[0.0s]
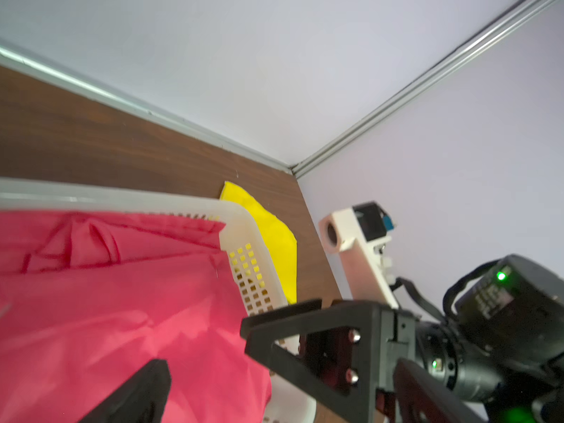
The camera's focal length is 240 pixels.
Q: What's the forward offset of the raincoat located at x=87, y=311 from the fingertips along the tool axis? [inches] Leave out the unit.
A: 2.2
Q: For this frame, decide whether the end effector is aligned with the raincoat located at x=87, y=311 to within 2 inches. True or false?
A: False.
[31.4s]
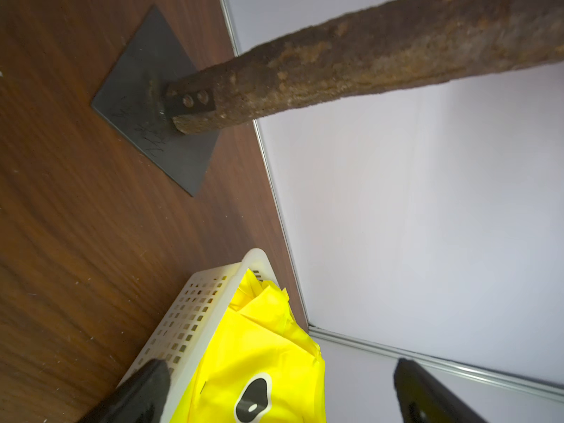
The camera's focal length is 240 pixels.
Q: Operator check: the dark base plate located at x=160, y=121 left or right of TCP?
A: left
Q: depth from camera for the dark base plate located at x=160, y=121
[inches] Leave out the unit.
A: 10.7
